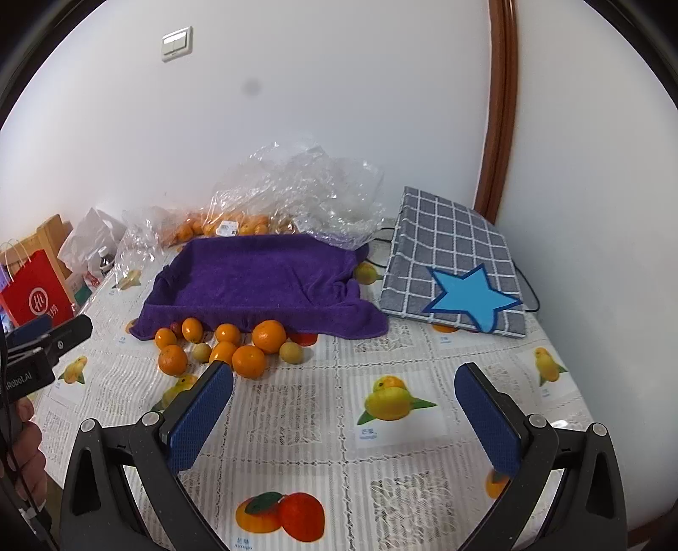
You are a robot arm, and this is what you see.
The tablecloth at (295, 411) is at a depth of 25.5 centimetres.
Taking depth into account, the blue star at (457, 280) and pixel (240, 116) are 59.0 centimetres apart.
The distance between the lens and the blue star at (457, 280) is 40.6 centimetres.
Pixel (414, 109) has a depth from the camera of 49.8 centimetres.
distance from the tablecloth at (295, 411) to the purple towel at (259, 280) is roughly 24.2 centimetres
